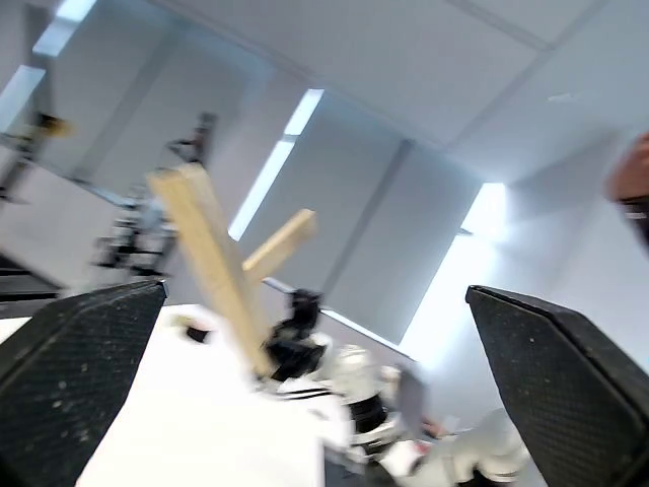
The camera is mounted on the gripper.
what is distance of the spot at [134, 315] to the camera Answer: 0.080m
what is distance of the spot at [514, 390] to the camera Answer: 0.075m
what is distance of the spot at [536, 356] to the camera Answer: 0.067m
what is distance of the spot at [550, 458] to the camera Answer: 0.062m
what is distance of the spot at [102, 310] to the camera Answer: 0.067m
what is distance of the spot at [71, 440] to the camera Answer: 0.058m
